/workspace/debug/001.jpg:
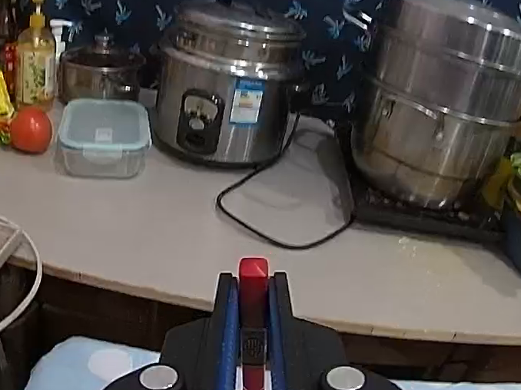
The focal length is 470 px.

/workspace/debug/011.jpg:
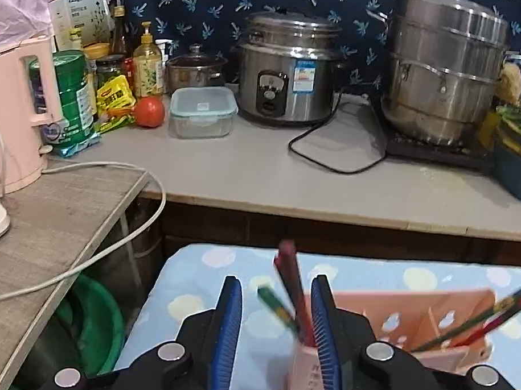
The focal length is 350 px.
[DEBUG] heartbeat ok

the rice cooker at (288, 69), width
0.23 meters
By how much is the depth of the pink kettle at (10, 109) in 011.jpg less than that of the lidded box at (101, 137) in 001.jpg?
0.27 meters
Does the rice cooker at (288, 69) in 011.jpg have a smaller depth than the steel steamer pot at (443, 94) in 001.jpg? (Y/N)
N
